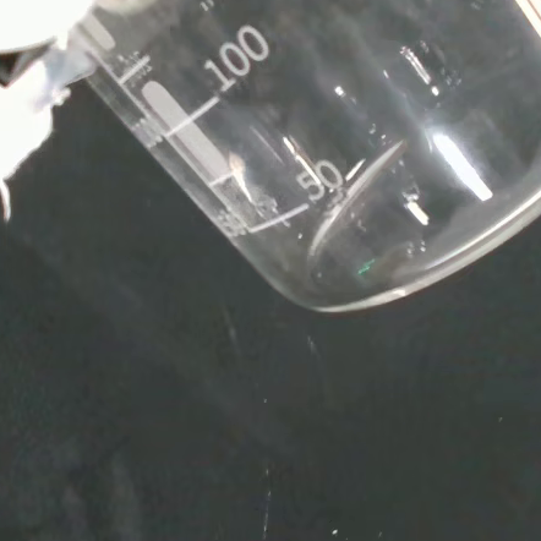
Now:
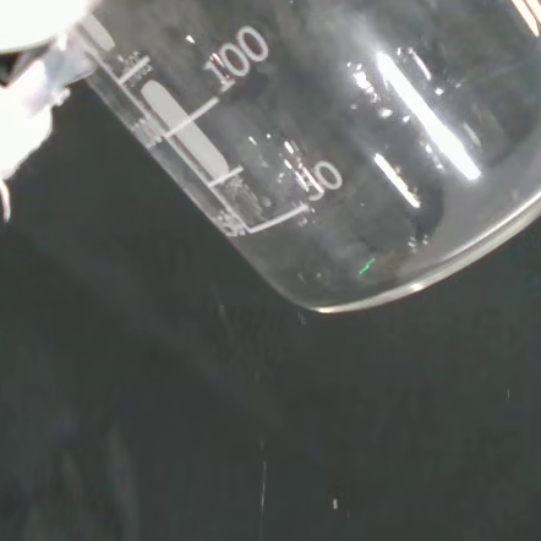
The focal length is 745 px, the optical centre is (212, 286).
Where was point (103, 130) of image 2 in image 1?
[118, 132]
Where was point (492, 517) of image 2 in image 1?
[481, 538]
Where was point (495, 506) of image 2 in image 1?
[484, 527]
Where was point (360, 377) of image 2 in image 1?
[366, 400]
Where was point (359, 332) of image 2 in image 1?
[368, 354]
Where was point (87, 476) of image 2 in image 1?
[90, 507]
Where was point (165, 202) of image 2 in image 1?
[181, 214]
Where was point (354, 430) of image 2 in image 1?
[357, 454]
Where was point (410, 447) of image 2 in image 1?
[410, 470]
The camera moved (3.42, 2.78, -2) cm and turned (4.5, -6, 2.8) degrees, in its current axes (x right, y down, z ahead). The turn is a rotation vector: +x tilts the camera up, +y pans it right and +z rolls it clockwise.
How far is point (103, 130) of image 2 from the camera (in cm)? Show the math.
In image 1: (118, 132)
Lens distortion: small
Corrected for the turn = (118, 132) rotated by (-4.5, 6, -2.8) degrees = (191, 196)
Disparity in x = 191 - 103 = 88 px
Pixels from centre = 191 - 212 = -21 px
Depth = (focal length * move right - pixels from centre * move ahead) / disparity = (745 * 3.42 - (-21) * (-2)) / 88 = (2547.9 - 42) / 88 = 2505.9 / 88 = 28.5 cm
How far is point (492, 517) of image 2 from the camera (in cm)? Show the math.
In image 1: (481, 538)
Lens distortion: small
Corrected for the turn = (481, 538) rotated by (-4.5, 6, -2.8) degrees = (598, 602)
Disparity in x = 598 - 492 = 106 px
Pixels from centre = 598 - 212 = 386 px
Depth = (focal length * move right - pixels from centre * move ahead) / disparity = (745 * 3.42 - 386 * (-2)) / 106 = (2547.9 - (-772)) / 106 = 3319.9 / 106 = 31.3 cm
